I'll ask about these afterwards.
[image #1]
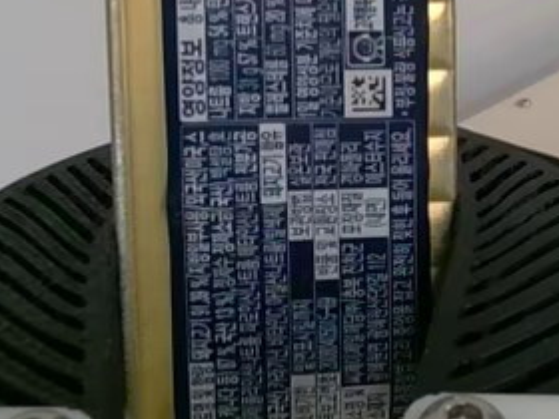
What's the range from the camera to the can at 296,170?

About 10.3 cm.

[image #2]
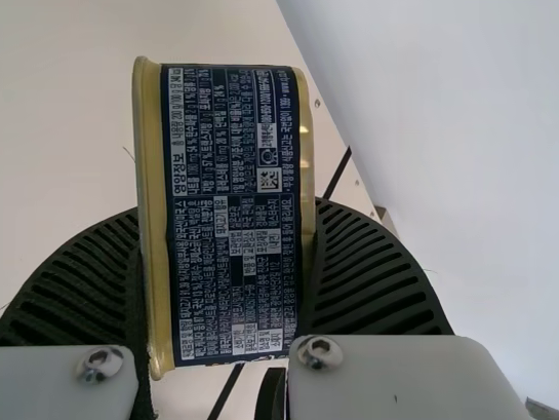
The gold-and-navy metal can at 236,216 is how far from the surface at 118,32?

About 39.4 cm.

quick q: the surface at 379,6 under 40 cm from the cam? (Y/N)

N.

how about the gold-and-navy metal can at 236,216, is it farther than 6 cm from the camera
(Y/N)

Y.

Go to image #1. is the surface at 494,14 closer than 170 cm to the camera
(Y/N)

Y.

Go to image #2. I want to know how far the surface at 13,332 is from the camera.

About 7.6 cm.

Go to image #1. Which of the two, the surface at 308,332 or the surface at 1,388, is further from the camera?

The surface at 308,332.

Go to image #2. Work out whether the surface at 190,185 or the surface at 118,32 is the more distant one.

The surface at 118,32.

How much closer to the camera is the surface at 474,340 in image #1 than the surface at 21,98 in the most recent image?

26.8 cm.

